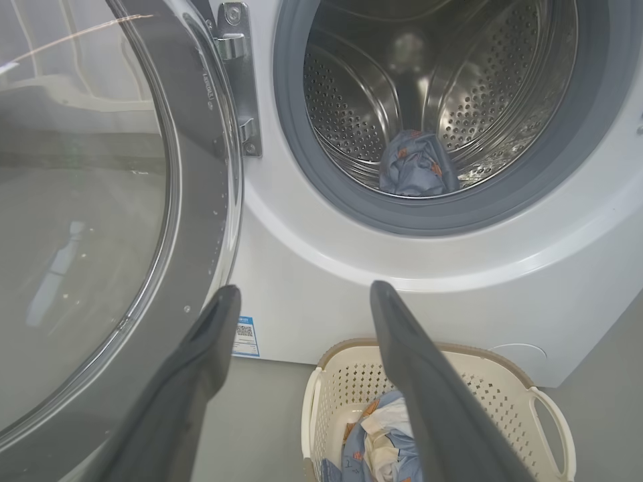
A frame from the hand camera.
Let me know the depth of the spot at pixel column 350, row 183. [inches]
roughly 15.3 in
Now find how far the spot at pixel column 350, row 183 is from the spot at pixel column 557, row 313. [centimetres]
roughly 31.1 cm
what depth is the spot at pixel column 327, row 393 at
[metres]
roughly 0.446 m
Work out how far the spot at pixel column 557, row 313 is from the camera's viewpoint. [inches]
roughly 16.6 in
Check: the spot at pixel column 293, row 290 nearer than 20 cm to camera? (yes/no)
no
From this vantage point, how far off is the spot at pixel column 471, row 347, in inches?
roughly 17.9 in
